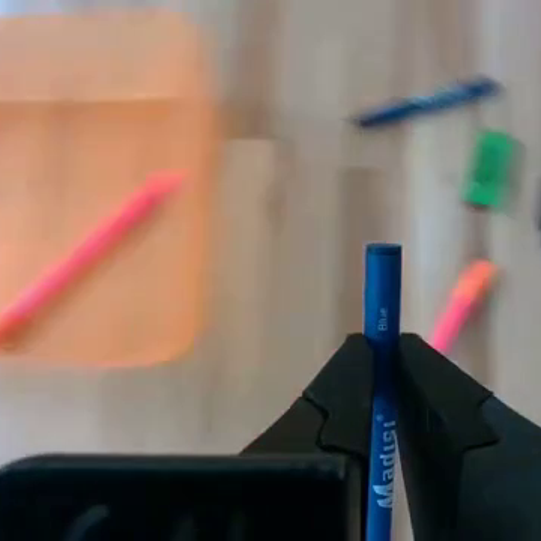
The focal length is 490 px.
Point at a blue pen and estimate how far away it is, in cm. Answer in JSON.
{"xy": [474, 89], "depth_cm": 30.3}
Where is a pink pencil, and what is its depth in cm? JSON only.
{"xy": [45, 287], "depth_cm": 29.4}
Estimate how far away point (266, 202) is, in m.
0.30
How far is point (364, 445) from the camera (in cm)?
6.2
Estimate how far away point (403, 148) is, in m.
0.30
